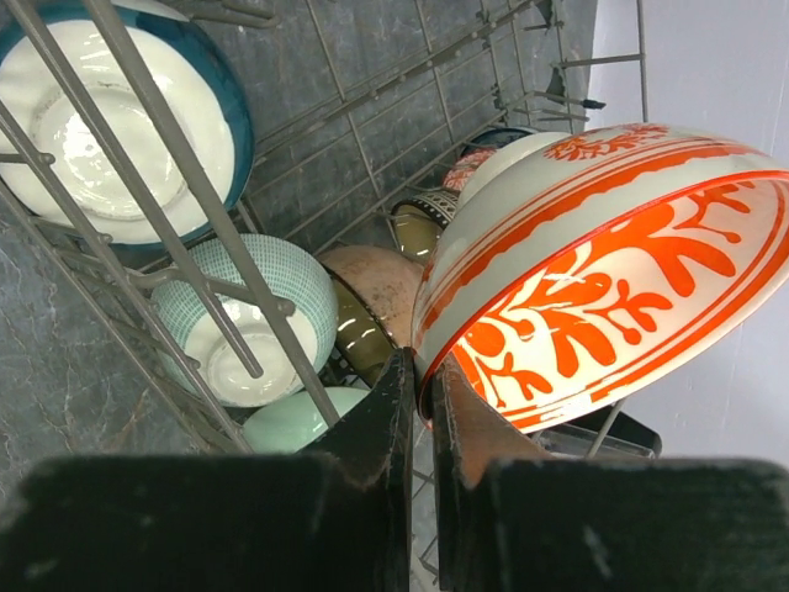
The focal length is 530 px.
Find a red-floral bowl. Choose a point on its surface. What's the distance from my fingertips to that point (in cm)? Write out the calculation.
Where the fingertips would meet: at (424, 358), depth ≈ 15.0 cm
Red-floral bowl: at (630, 239), depth ≈ 17.6 cm
Forward = object depth − fingertip depth = 17.6 − 15.0 = 2.6 cm
Right of the fingertips ≈ 6.8 cm
Down from the fingertips ≈ -3.6 cm
Straight-line distance = √(forward² + right² + down²) = √(2.6² + 6.8² + (-3.6)²) = 8.1 cm
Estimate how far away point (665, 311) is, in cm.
18.5
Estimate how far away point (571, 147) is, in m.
0.123
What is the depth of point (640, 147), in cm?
11.4
